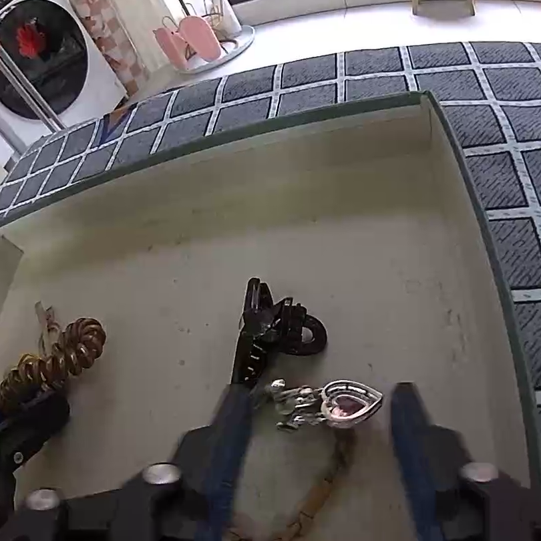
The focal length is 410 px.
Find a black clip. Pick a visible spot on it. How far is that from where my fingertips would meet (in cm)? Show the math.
Where the fingertips would meet: pixel (320, 406), depth ≈ 12.9 cm
Black clip: pixel (270, 326), depth ≈ 13.6 cm
Forward = object depth - fingertip depth = 13.6 - 12.9 = 0.7 cm
Right of the fingertips ≈ -1.7 cm
Down from the fingertips ≈ -2.5 cm
Distance = √(forward² + right² + down²) = √(0.7² + (-1.7)² + (-2.5)²) = 3.1 cm
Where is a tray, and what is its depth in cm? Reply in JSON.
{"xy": [348, 209], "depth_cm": 17.5}
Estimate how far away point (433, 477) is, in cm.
6.9
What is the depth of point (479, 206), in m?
0.121
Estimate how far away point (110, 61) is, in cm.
139.5
